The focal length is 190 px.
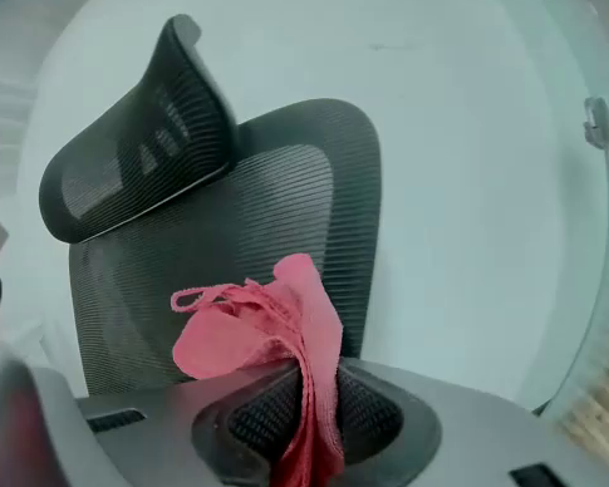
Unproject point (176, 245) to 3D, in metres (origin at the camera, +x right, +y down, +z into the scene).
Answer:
(-0.127, 0.000, 0.173)

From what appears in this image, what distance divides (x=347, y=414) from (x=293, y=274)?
81 millimetres

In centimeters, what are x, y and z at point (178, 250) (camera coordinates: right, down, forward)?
(-12.4, 0.5, 17.3)

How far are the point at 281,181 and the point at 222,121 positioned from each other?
6.5 cm

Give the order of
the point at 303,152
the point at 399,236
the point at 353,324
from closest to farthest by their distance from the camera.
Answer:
the point at 353,324 → the point at 303,152 → the point at 399,236

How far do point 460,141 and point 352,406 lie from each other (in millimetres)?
315

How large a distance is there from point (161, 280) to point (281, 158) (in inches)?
6.85

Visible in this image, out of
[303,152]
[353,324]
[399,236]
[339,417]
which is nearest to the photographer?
[339,417]

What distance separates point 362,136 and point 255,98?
21.0 centimetres

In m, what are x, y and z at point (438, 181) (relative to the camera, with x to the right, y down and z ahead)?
(0.160, -0.079, 0.194)

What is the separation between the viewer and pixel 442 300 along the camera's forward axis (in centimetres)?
17.8

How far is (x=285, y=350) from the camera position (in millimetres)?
94

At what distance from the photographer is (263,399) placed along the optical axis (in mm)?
61

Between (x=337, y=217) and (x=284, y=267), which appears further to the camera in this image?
(x=337, y=217)

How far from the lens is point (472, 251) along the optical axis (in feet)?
0.58

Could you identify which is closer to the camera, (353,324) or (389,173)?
(353,324)

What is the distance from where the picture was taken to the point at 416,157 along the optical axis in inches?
7.96

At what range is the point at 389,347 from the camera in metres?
0.18

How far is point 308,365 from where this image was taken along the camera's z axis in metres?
0.08

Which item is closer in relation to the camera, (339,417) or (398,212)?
(339,417)

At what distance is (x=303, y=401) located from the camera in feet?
0.26

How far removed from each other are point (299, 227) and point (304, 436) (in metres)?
0.14

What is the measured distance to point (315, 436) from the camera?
7.3 cm
